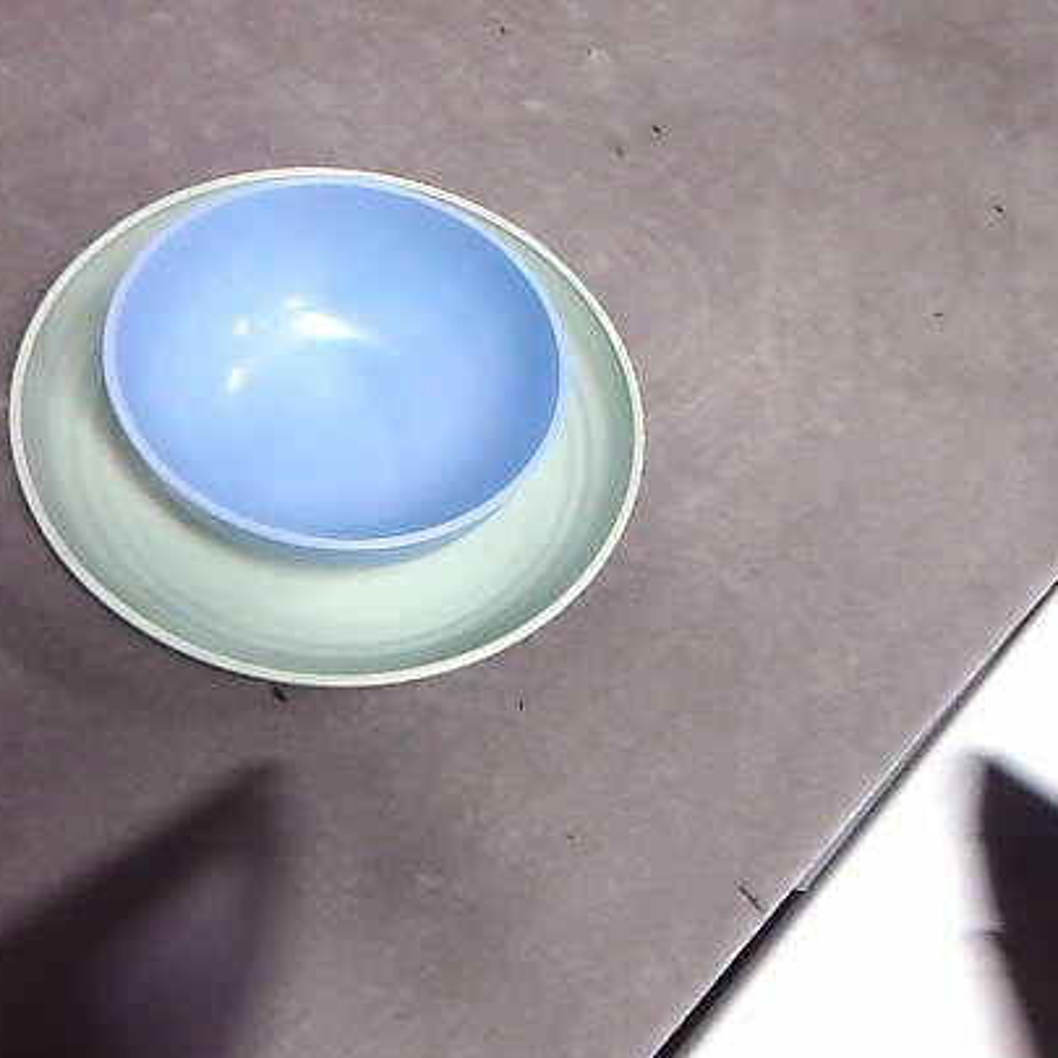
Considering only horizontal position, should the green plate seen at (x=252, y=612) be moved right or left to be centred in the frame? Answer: right
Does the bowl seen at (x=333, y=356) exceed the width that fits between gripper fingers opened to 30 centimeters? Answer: No
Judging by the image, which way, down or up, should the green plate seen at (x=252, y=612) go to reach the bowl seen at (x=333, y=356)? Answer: up
